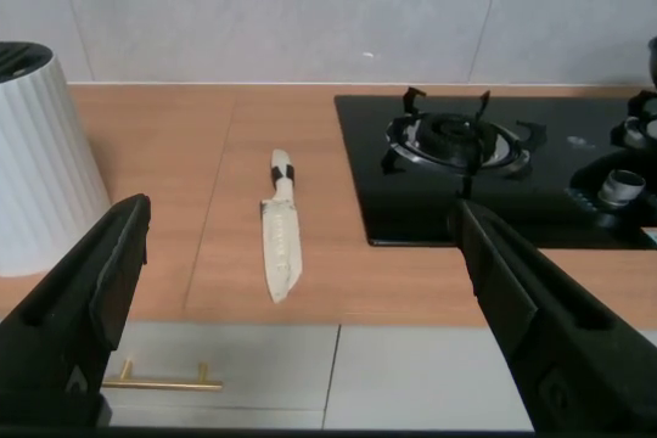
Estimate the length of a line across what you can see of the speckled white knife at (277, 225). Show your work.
Real size ~ 4.2 cm
Edges: (262, 226), (299, 224)
Size in pixels = sqrt((299 - 262)**2 + (226 - 224)**2) = 37 px
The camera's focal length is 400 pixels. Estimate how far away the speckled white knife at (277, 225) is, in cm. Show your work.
Distance from the camera = focal length * real size / size in pixels = 400 * 4.2 / 37 = 45.4 cm
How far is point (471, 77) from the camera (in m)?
0.825
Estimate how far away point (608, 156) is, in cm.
59.1
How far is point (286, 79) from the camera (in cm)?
84.1
